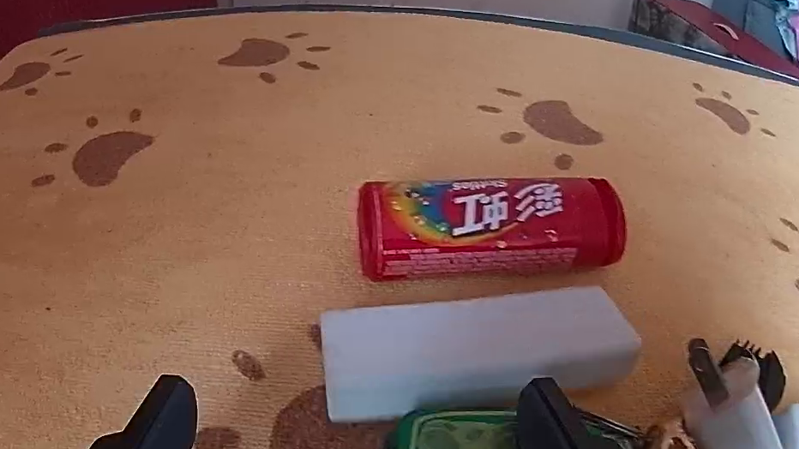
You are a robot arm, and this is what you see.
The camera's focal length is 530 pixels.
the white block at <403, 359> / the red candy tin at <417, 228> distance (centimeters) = 4.1
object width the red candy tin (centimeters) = 3.0
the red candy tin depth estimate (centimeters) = 15.8
